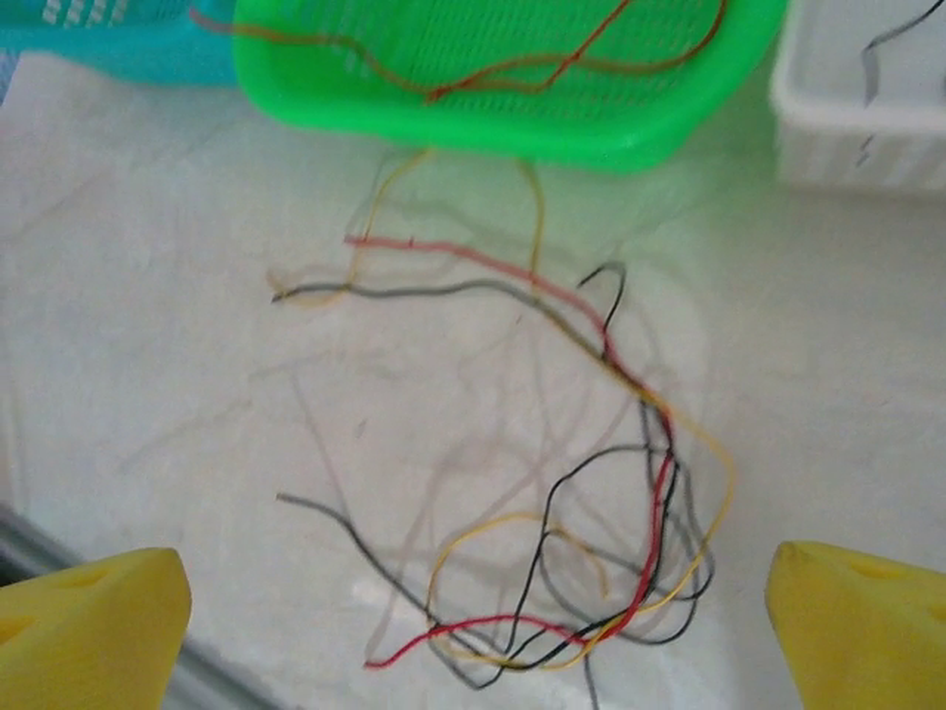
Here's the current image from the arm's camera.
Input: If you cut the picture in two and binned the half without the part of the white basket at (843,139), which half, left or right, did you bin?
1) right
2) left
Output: 2
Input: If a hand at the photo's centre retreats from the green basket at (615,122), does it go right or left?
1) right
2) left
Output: 2
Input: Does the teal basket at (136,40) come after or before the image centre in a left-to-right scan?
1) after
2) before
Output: 2
